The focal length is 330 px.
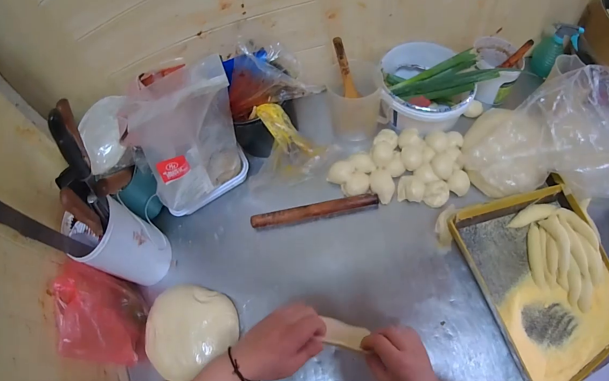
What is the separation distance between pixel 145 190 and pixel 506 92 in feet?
2.688

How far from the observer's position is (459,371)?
469mm

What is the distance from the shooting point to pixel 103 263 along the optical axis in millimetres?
457

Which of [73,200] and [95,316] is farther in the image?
[95,316]

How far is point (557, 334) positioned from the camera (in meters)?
0.444

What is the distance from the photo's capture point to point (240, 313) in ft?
1.902

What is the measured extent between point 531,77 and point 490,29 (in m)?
0.220

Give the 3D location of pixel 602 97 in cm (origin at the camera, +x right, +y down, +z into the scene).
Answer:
(61.4, -19.9, 46.0)

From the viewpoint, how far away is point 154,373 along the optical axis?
0.531 meters

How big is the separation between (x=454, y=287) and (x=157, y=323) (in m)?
0.540

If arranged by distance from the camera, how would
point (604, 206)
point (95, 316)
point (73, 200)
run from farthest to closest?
point (604, 206)
point (95, 316)
point (73, 200)

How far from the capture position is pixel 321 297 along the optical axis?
56.8 cm

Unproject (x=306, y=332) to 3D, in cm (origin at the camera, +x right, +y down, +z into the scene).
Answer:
(-0.2, 16.8, 36.8)

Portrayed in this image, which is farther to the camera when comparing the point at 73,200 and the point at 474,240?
the point at 474,240

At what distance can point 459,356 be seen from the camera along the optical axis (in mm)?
483

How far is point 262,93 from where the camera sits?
56.5cm

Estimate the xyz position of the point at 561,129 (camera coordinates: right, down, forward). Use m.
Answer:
(0.469, -0.115, 0.469)

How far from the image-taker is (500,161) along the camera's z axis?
20.55 inches

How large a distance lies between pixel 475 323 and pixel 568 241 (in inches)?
9.21

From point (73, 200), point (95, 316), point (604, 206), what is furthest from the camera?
point (604, 206)

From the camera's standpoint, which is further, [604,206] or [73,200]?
[604,206]

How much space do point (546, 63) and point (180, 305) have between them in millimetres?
1050

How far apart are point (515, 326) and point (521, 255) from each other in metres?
0.141
